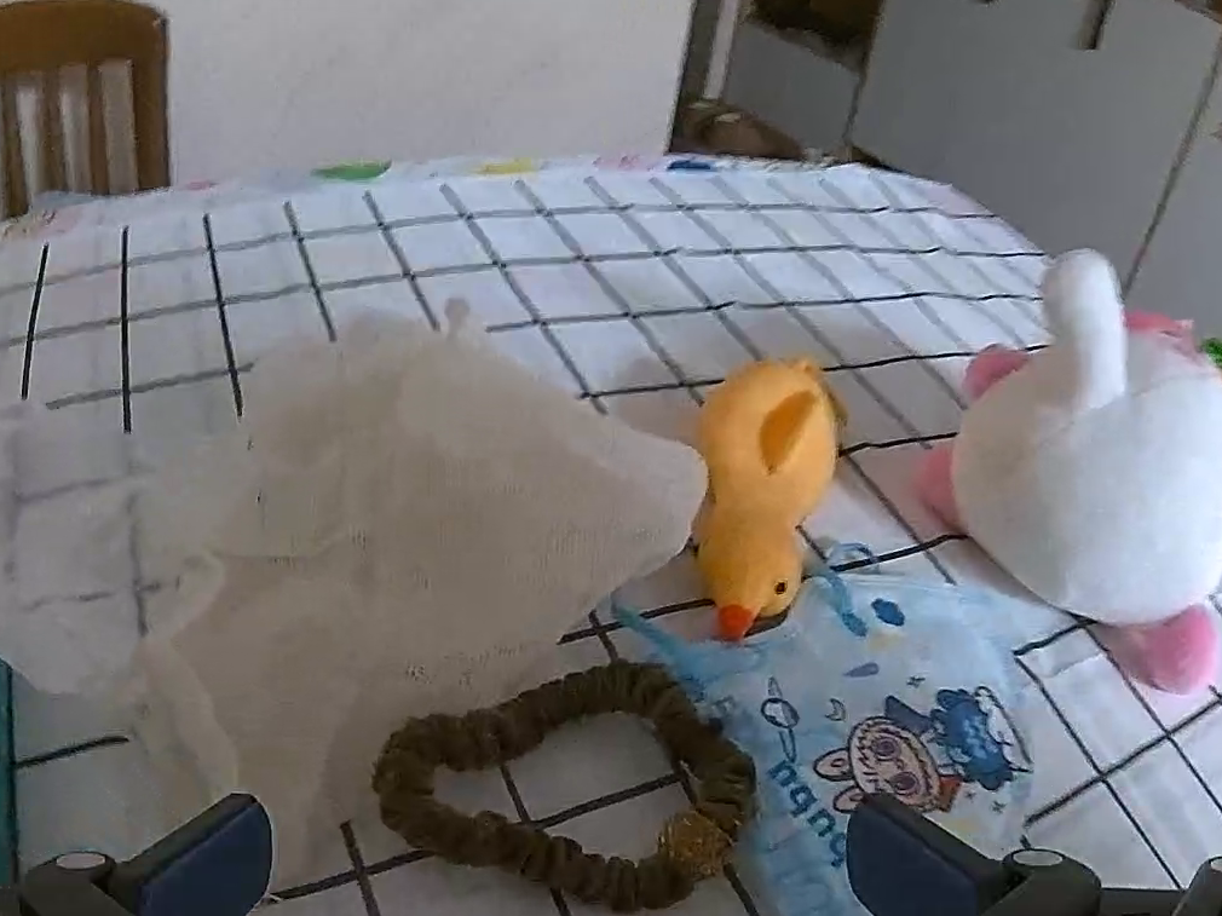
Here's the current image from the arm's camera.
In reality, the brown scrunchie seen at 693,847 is seven centimetres wide.
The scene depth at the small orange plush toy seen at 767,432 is twenty-seven centimetres.
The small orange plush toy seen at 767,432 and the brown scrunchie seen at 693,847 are thirteen centimetres apart.
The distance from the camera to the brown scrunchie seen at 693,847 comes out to eighteen centimetres.
